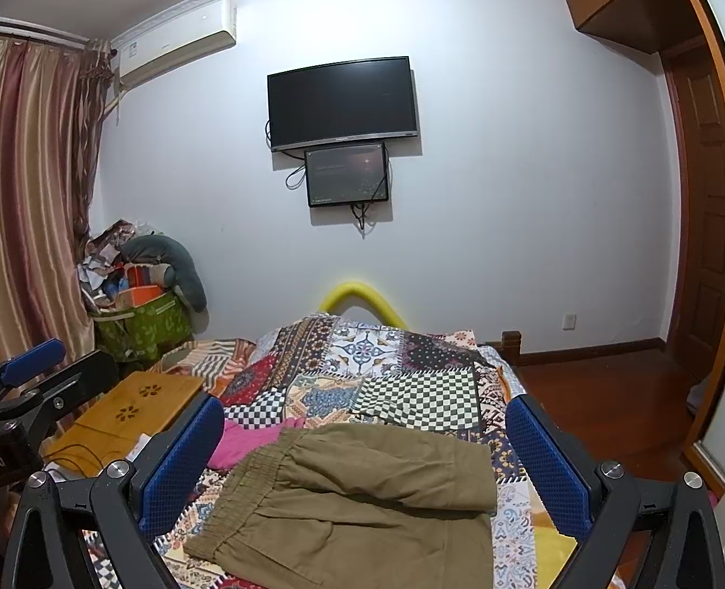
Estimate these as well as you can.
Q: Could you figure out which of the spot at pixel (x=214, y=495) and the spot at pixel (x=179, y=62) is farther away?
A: The spot at pixel (x=179, y=62).
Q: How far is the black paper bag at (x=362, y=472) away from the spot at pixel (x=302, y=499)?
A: I can't answer that: there isn't a black paper bag in the photo.
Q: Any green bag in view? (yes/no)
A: Yes.
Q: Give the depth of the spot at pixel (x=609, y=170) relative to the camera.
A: 1.44 m.
